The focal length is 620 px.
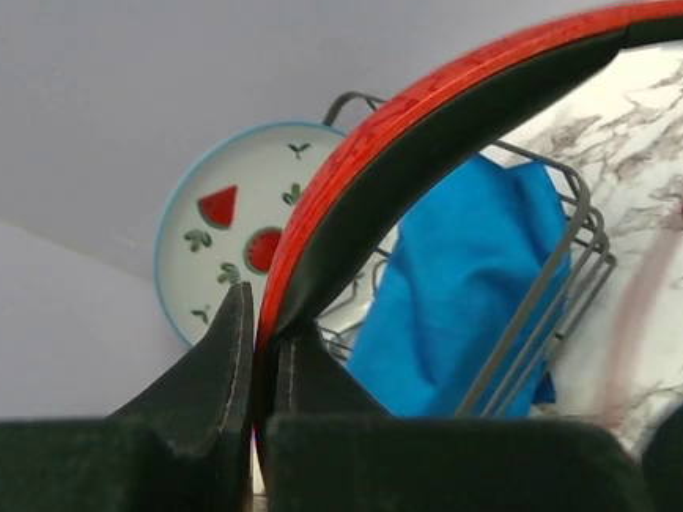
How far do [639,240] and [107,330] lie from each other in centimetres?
47.7

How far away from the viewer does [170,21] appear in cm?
42.6

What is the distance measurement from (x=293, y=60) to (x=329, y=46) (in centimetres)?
3.0

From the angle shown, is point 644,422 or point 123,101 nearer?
point 644,422

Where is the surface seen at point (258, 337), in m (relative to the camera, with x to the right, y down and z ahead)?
(-0.015, 0.015, 0.113)

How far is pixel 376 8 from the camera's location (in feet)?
1.493

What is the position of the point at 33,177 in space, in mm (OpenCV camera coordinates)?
(-270, -69, 522)

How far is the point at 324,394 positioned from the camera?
0.088 metres

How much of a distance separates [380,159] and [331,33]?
39.3 centimetres

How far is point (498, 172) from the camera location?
1.244 feet

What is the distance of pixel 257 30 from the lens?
1.470 ft

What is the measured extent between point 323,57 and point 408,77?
80 mm

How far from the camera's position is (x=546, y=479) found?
0.105 ft

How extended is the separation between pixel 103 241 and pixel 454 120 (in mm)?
579

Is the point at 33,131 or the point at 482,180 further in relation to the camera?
the point at 33,131

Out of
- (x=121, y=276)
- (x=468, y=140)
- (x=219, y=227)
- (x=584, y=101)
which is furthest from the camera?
(x=121, y=276)

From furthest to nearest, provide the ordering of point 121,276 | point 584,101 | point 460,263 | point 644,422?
point 121,276
point 584,101
point 644,422
point 460,263

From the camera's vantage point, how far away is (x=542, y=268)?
1.071 feet

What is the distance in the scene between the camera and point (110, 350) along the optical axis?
0.595 meters

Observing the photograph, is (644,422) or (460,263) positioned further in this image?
(644,422)

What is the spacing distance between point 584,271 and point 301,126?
0.231 m

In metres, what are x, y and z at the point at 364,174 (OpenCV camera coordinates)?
(0.004, -0.014, 0.105)

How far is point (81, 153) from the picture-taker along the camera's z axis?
20.11 inches
